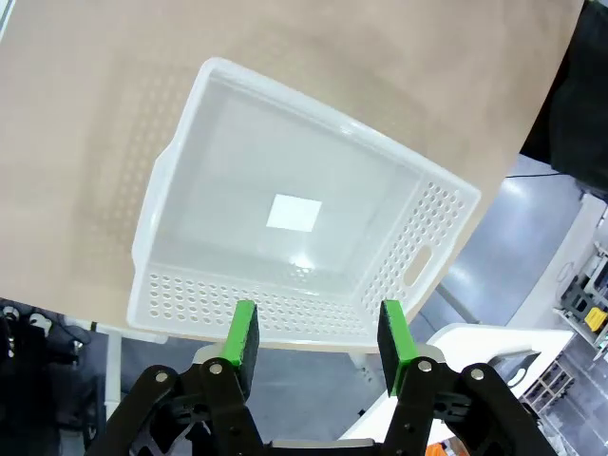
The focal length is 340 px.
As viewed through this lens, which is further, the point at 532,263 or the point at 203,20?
the point at 532,263

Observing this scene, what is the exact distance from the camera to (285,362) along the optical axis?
1.789 m

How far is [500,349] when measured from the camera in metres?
0.776

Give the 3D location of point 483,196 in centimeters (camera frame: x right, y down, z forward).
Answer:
(24.7, -5.3, 43.3)

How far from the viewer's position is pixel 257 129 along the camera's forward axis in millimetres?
282

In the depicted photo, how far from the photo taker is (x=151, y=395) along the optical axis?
0.086 m

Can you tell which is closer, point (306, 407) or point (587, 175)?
point (587, 175)

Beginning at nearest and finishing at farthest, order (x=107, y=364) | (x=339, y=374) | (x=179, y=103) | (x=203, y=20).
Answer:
(x=203, y=20), (x=179, y=103), (x=107, y=364), (x=339, y=374)

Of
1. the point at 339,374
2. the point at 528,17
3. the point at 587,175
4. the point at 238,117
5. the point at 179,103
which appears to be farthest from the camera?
the point at 339,374

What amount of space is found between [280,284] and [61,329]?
1379 millimetres

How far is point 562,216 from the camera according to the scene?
2.262 m

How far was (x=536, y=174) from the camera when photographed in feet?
6.018

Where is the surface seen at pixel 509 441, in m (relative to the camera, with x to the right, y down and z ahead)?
(0.054, 0.054, 0.067)

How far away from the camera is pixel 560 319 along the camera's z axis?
11.420ft

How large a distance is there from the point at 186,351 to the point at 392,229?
57.58 inches

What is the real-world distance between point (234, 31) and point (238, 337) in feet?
0.752

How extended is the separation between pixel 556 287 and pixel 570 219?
915 millimetres

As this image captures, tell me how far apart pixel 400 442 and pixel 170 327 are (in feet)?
0.779

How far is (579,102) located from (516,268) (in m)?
2.335

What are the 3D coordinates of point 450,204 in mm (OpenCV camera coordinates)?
(154, -31, 341)

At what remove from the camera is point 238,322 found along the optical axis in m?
0.124

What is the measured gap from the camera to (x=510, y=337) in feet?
2.514
